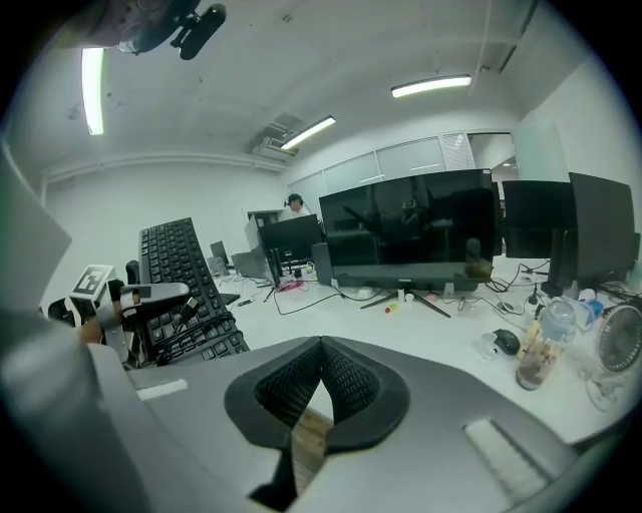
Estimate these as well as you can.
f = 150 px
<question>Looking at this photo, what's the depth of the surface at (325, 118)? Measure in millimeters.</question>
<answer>2054</answer>
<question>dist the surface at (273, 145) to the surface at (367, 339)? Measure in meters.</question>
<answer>3.981</answer>
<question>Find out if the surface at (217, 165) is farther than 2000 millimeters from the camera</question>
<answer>Yes.</answer>
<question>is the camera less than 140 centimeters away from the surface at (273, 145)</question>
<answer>No.</answer>
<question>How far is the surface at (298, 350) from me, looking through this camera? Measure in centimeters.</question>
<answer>8.2</answer>
